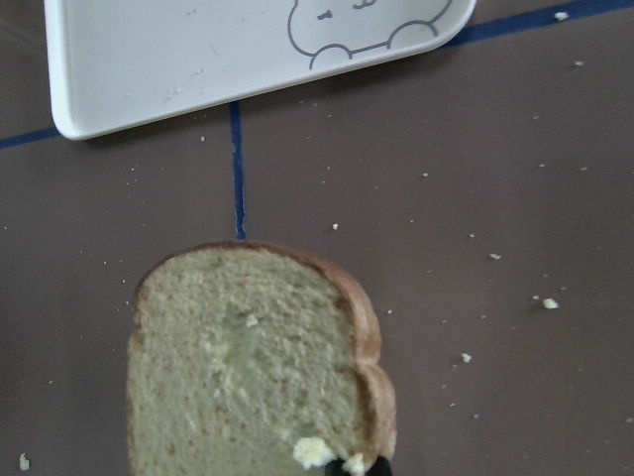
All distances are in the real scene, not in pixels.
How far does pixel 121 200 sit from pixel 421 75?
275 millimetres

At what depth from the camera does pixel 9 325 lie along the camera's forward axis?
1.595ft

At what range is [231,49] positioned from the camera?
34.7cm

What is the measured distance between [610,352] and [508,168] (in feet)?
0.374

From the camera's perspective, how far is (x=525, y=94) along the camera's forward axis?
0.260 m

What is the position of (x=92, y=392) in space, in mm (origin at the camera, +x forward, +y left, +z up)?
(430, 212, -146)

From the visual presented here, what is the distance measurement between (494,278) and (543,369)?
0.187 ft

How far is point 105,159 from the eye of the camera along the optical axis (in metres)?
0.413

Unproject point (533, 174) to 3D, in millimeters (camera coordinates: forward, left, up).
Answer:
(260, -122, 35)

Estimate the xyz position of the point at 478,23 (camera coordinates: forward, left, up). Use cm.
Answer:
(27.0, -9.5, 12.6)

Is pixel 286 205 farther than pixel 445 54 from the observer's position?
Yes

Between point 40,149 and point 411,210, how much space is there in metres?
0.380

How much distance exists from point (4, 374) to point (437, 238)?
485 mm

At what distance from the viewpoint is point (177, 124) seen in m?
0.374

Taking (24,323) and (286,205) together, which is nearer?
(286,205)

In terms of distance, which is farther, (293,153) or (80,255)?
(80,255)

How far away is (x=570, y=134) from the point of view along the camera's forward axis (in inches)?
9.89

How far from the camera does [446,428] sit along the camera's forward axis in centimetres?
28.4

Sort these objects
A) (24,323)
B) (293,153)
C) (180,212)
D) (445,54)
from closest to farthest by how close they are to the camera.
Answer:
1. (445,54)
2. (293,153)
3. (180,212)
4. (24,323)

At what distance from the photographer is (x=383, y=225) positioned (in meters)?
0.300

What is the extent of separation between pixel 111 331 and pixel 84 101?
212mm

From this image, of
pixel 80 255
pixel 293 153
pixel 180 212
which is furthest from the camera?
pixel 80 255

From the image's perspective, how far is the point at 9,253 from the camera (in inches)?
18.99
